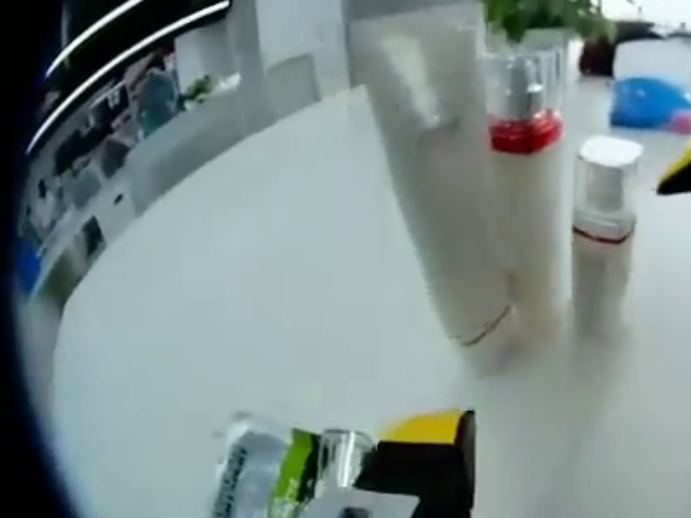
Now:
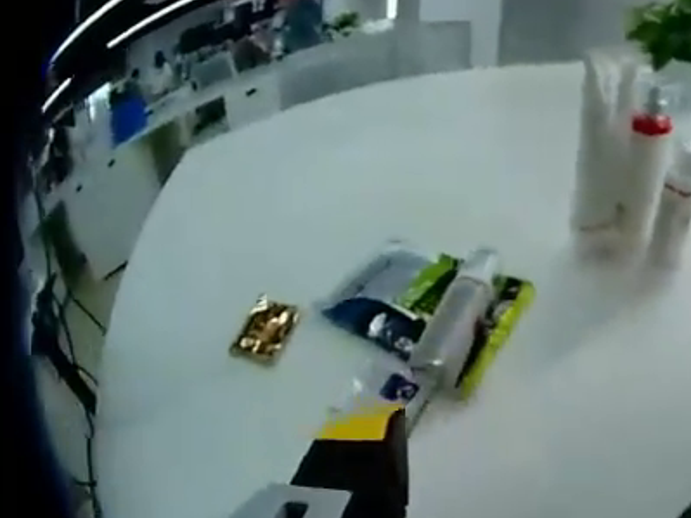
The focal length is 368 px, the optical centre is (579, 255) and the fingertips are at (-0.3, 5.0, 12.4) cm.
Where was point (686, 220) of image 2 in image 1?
[624, 275]
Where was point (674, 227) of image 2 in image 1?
[608, 285]
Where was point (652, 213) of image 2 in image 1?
[563, 269]
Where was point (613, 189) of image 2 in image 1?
[495, 258]
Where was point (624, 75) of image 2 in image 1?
[445, 56]
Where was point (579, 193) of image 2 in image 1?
[437, 289]
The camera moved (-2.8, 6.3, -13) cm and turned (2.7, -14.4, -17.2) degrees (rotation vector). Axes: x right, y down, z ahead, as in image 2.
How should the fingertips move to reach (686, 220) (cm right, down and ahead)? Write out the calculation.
In image 1: (624, 275)
Lens distortion: small
Without the rotation = (624, 275) rotated by (-2.7, 14.4, 17.2) degrees = (711, 322)
Parallax in y = 322 - 220 = 102 px
Pixels from centre = 322 - 255 = 67 px
Depth = (focal length * move down - pixels from centre * move ahead) / parallax = (368 * 6.3 - 67 * (-13)) / 102 = (2318.4 - (-871)) / 102 = 3189.4 / 102 = 31.3 cm
Right of the camera ≈ 9.4 cm
Down from the camera ≈ -3.0 cm
Offset = (right, down, depth) - fingertips = (9.4, -3.0, 31.3) - (-0.3, 5.0, 12.4) = (9.7, -8.0, 18.9) cm
Would closing now pinch that exact spot? no
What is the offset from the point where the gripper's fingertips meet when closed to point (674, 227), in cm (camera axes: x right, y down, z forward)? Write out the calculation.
In image 1: (608, 285)
Lens distortion: small
Without the rotation = (608, 285) rotated by (-2.7, 14.4, 17.2) degrees = (690, 326)
Parallax in y = 326 - 227 = 99 px
Pixels from centre = 326 - 255 = 71 px
Depth = (focal length * move down - pixels from centre * move ahead) / parallax = (368 * 6.3 - 71 * (-13)) / 99 = (2318.4 - (-923)) / 99 = 3241.4 / 99 = 32.7 cm
Right of the camera ≈ 8.6 cm
Down from the camera ≈ -2.5 cm
Offset = (right, down, depth) - fingertips = (8.6, -2.5, 32.7) - (-0.3, 5.0, 12.4) = (8.9, -7.5, 20.3) cm
Would closing now pinch that exact spot? no
